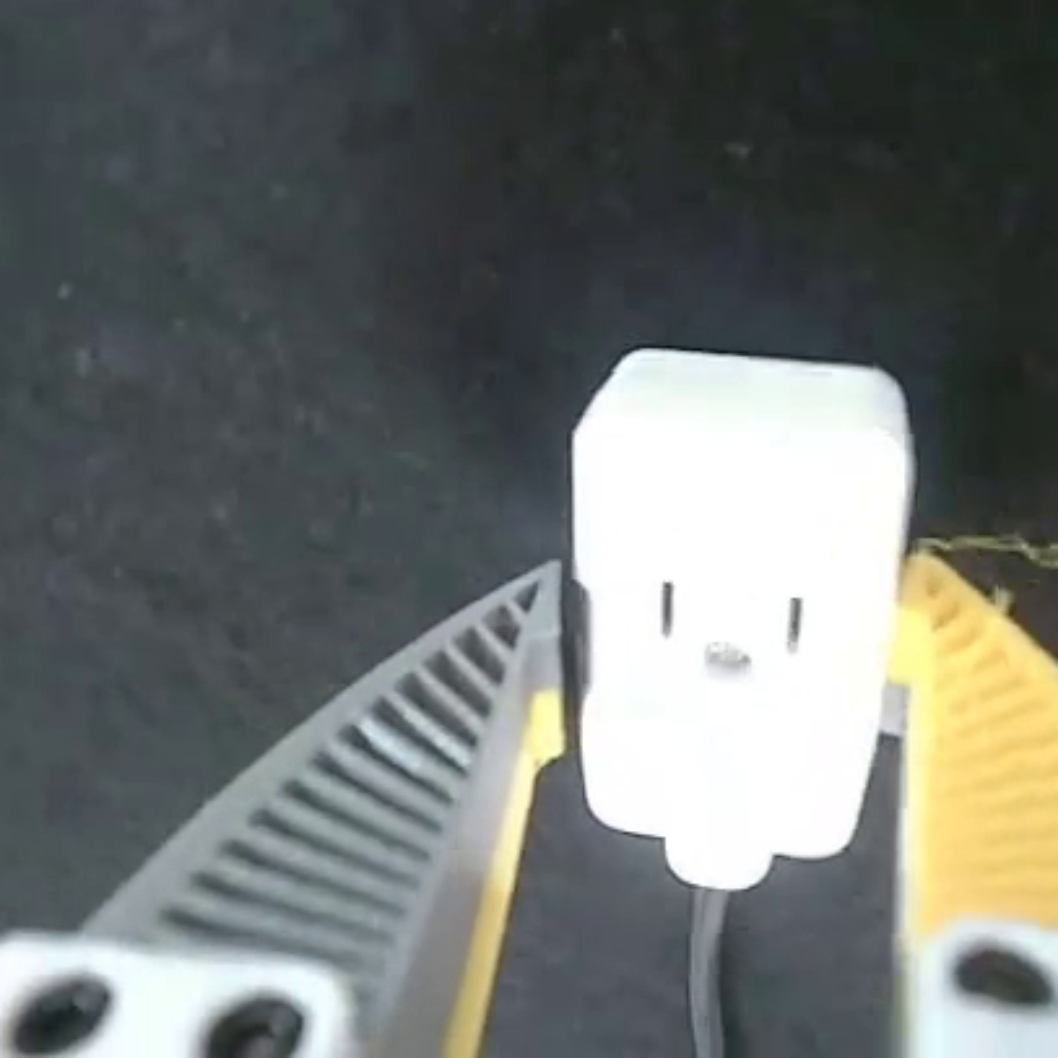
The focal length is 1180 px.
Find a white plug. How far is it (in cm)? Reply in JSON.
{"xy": [744, 484], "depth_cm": 10.7}
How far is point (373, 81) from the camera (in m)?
0.12
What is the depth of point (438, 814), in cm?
9.1
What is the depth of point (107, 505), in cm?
13.4
